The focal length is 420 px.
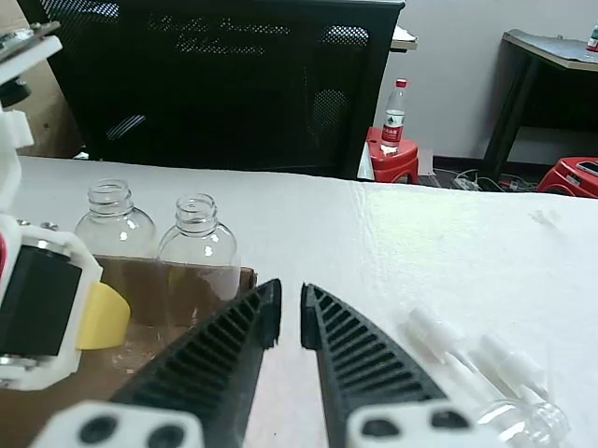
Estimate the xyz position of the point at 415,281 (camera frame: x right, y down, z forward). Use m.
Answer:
(0.116, 0.060, 0.404)

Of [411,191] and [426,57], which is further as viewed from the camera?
[426,57]

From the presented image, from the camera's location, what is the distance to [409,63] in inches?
72.03

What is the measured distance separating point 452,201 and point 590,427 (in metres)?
0.313

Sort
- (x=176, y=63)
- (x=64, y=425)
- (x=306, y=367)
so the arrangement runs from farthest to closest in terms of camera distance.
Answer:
(x=176, y=63) > (x=306, y=367) > (x=64, y=425)

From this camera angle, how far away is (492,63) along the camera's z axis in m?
1.797

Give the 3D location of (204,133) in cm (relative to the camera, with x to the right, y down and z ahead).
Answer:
(-15.0, -14.1, 70.6)

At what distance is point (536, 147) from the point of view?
1940mm

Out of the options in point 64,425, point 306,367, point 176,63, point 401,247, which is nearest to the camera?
point 64,425

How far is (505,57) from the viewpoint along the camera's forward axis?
1782mm

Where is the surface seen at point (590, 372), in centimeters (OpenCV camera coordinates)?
(23.1, 12.0, 32.8)

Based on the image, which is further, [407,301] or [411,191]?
[411,191]

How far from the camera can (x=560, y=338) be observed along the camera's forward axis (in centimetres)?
35.8

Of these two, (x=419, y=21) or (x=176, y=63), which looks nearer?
(x=176, y=63)

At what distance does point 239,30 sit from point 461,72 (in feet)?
4.935

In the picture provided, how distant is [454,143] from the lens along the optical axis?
201.2 cm

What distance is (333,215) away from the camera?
0.495 meters

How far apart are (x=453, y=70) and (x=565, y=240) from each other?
1535mm

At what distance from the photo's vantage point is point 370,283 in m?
0.396

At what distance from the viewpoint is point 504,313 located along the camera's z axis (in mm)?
377

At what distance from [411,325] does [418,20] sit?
5.580 feet

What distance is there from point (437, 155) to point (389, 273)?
1781mm
